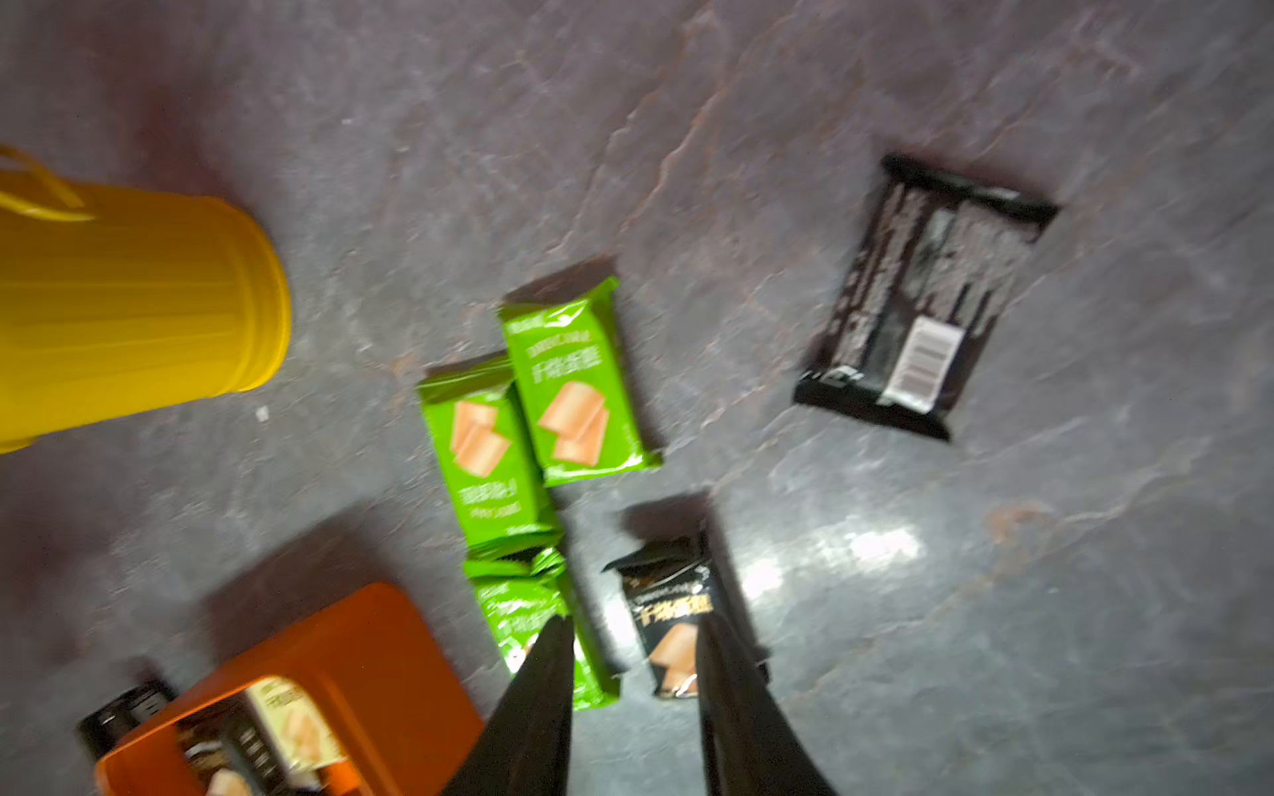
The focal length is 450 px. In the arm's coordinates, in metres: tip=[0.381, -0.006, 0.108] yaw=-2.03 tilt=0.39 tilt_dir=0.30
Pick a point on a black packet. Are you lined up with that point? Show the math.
Black packet: at (953, 230)
Where the gripper would land: (694, 474)
Offset right in the picture: about 0.079 m
Offset up in the picture: about 0.088 m
Picture right, in the arm's axes = (cos(yaw), sin(yaw)) = (cos(-2.03), sin(-2.03)) = (-0.443, -0.896)
Picture up, in the arm's axes = (-sin(yaw), cos(yaw)) = (0.896, -0.443)
Move = offset right * picture right + offset up * picture up = 0.079 * (-0.443, -0.896) + 0.088 * (0.896, -0.443) = (0.044, -0.110) m
New position = tip + move = (0.381, -0.006) + (0.044, -0.110) = (0.425, -0.116) m
Distance to move = sqrt(0.044^2 + (-0.110)^2) = 0.118 m
Lined up (within 0.02 m)? 0.118 >= 0.02, so no
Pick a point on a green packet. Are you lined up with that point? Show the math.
Green packet: at (564, 341)
Where the gripper would land: (694, 474)
Offset right in the picture: about -0.050 m
Offset up in the picture: about 0.052 m
Picture right, in the arm's axes = (cos(yaw), sin(yaw)) = (cos(-2.03), sin(-2.03)) = (-0.443, -0.896)
Picture up, in the arm's axes = (-sin(yaw), cos(yaw)) = (0.896, -0.443)
Move = offset right * picture right + offset up * picture up = -0.050 * (-0.443, -0.896) + 0.052 * (0.896, -0.443) = (0.069, 0.022) m
New position = tip + move = (0.381, -0.006) + (0.069, 0.022) = (0.450, 0.016) m
Distance to move = sqrt(0.069^2 + 0.022^2) = 0.072 m
Lined up (within 0.02 m)? 0.072 >= 0.02, so no
